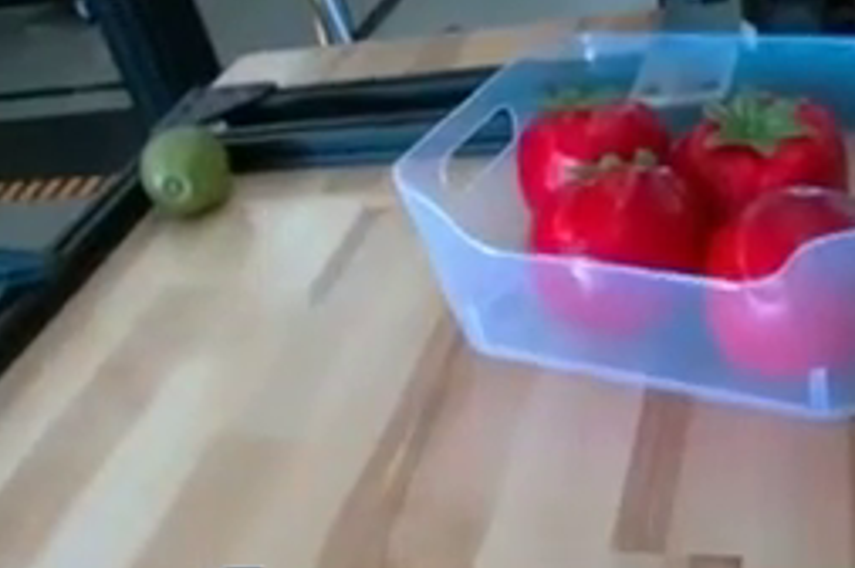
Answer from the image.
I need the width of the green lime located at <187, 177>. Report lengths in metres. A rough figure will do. 0.05 m
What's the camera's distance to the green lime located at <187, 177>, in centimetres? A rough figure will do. 60 cm
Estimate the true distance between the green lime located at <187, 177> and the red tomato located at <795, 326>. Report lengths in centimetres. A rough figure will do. 37 cm
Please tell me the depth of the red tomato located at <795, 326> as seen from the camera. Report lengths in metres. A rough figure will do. 0.36 m
